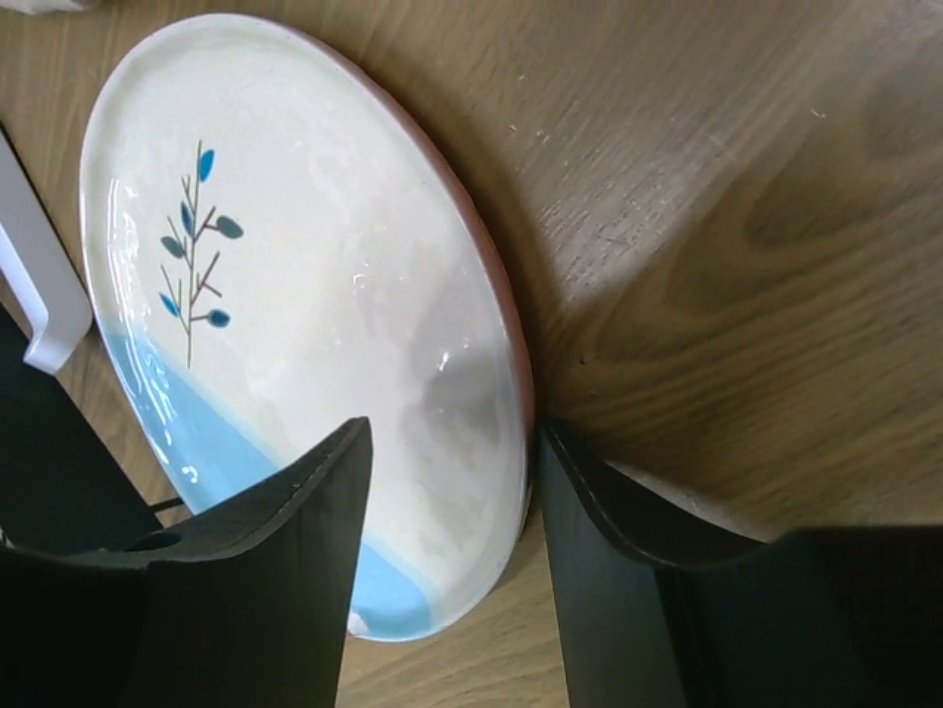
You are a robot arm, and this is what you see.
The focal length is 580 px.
Taken left-right from the claw, the plate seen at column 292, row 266 is located 49 mm left.
Looking down the gripper's axis, the fingertips are behind the plate by 53 mm.
